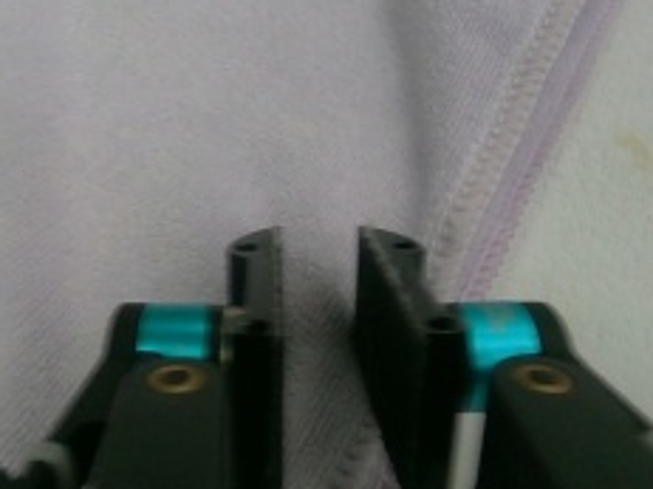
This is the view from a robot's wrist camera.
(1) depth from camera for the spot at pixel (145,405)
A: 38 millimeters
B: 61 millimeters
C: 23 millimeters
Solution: B
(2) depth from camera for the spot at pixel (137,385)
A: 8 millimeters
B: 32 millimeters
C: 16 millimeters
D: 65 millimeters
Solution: D
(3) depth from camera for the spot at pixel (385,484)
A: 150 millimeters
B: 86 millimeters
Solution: B
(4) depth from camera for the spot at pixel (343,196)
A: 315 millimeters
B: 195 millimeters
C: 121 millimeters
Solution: C
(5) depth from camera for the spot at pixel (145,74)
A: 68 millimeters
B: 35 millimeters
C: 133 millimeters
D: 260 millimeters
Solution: C
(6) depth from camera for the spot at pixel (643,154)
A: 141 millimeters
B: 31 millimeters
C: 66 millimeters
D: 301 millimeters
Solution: A
